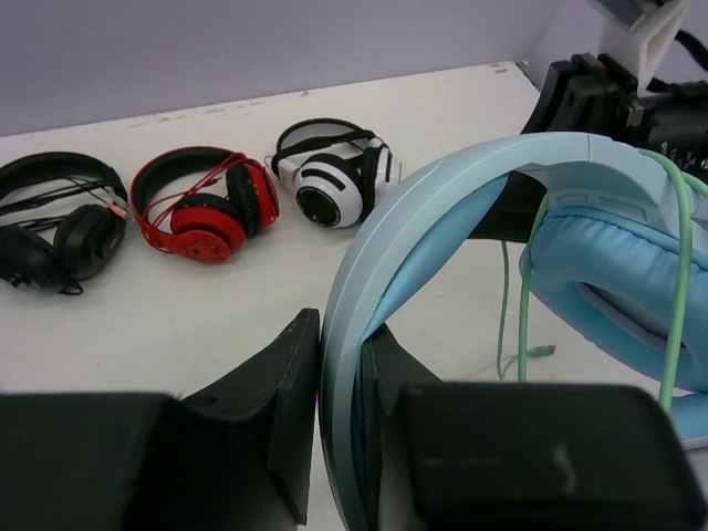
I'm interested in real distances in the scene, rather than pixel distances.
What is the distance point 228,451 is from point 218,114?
2.326ft

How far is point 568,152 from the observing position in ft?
0.409

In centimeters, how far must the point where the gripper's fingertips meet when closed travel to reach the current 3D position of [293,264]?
42.0

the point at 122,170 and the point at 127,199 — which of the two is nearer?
the point at 127,199

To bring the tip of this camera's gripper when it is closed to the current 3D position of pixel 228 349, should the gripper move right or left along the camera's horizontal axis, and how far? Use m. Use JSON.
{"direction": "left", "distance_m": 0.142}

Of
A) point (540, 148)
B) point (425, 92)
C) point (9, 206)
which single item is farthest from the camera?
point (425, 92)

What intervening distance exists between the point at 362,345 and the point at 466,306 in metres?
0.484

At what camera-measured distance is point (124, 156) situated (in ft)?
1.989

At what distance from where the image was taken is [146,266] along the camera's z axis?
529 mm

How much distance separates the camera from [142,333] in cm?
48.8

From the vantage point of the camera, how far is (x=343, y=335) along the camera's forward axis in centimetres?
10.9

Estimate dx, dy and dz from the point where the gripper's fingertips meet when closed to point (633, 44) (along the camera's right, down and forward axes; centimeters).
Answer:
(14.4, -13.0, 6.5)

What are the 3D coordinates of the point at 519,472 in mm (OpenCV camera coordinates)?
(11, 14, 30)

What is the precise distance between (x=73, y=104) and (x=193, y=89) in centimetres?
16.3

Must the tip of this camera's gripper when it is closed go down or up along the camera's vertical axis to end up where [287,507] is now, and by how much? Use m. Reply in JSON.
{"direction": "down", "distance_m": 0.027}

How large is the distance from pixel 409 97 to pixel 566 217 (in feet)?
2.168

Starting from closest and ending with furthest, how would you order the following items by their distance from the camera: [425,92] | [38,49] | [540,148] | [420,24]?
[540,148] < [38,49] < [420,24] < [425,92]

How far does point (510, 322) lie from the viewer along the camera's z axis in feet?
1.869

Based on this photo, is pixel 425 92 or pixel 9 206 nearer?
pixel 9 206

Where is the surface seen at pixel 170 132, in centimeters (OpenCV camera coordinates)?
(-27.8, -20.8, 64.1)

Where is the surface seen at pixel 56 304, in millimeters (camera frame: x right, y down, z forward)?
(-343, 38, 488)

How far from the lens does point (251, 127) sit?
2.199 feet

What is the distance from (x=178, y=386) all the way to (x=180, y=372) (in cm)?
1.6

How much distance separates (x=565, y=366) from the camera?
0.550 m

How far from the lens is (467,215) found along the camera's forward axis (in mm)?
119

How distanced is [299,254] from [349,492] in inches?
18.31

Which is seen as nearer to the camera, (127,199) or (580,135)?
(580,135)
